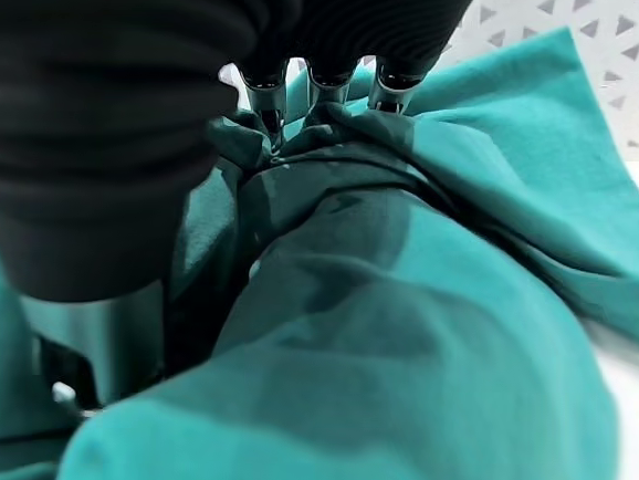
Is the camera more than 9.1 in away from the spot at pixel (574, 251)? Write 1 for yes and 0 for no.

0

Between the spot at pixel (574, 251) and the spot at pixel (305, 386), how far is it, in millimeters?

~113 mm

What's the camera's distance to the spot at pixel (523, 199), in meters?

~0.130 m

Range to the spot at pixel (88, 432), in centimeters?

~5.5 cm

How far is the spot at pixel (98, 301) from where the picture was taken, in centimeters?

~6.6 cm

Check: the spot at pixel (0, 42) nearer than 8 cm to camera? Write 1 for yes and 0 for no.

1

